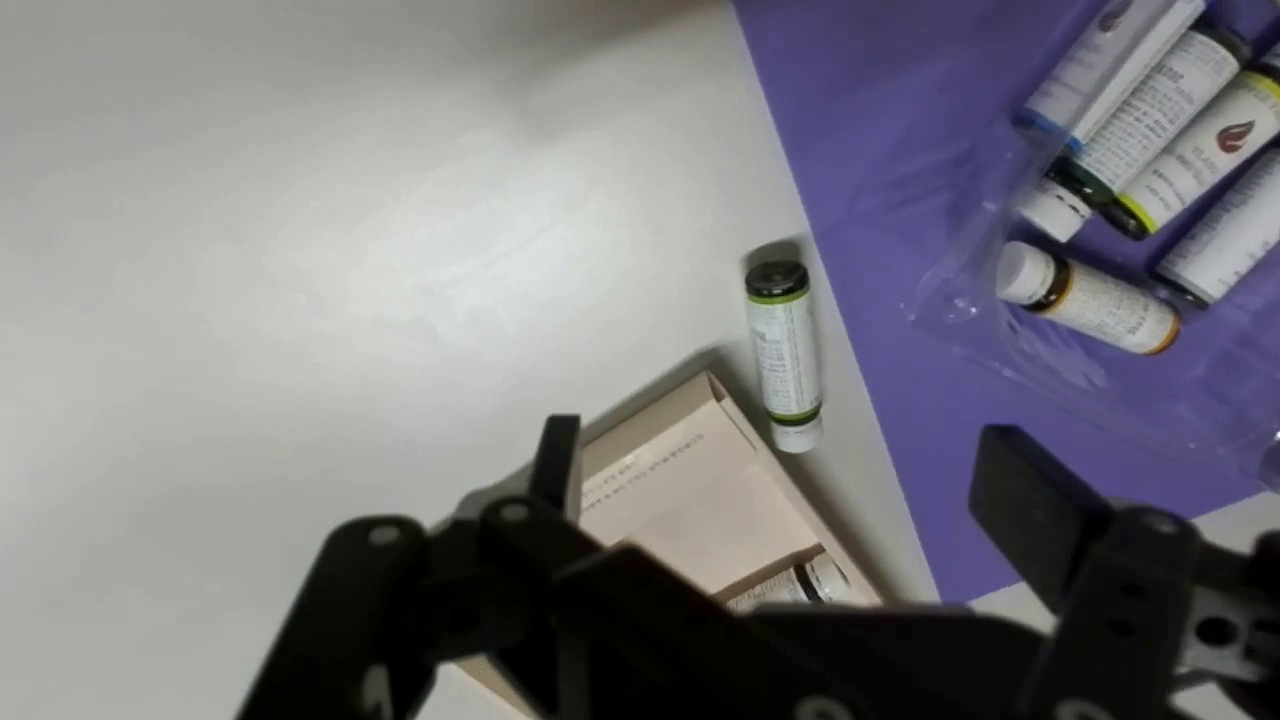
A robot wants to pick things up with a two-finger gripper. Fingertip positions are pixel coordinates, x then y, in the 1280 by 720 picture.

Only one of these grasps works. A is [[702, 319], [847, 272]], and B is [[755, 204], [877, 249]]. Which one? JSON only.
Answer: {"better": "A", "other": "misses"}

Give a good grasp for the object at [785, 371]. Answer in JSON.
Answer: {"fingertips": [[704, 317], [845, 381]]}

